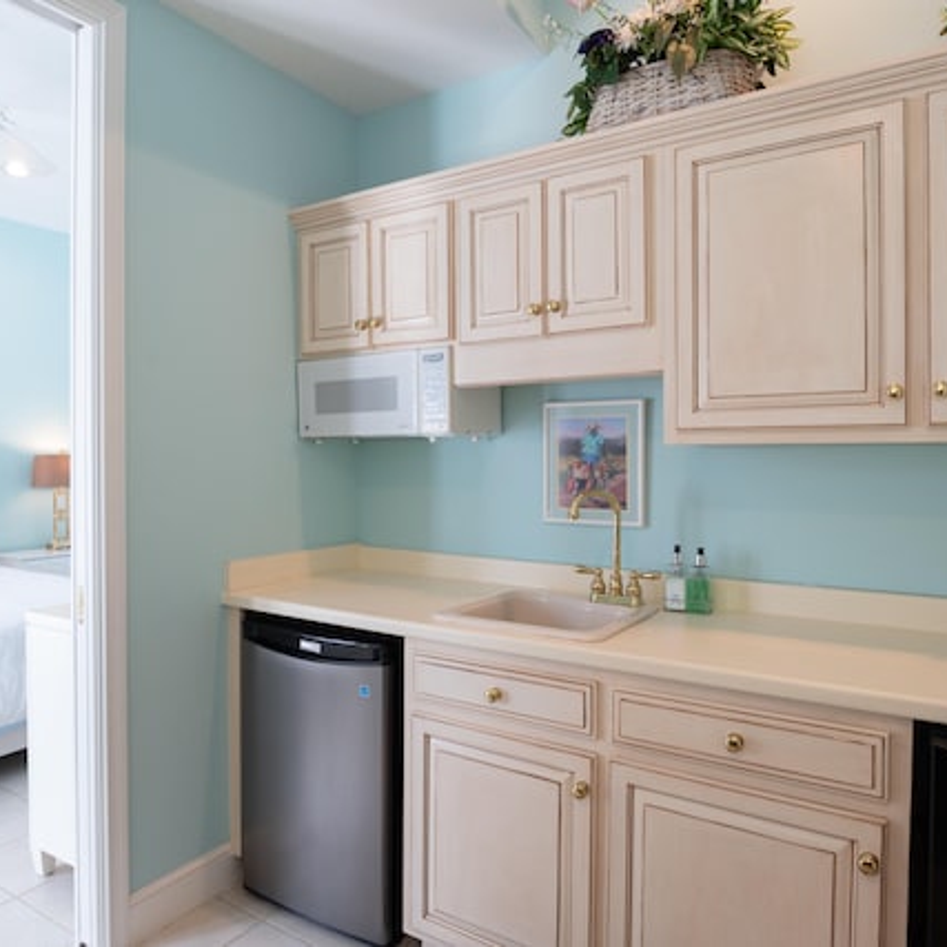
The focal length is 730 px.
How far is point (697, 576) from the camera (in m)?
1.992
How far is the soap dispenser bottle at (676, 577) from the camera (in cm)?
200.6
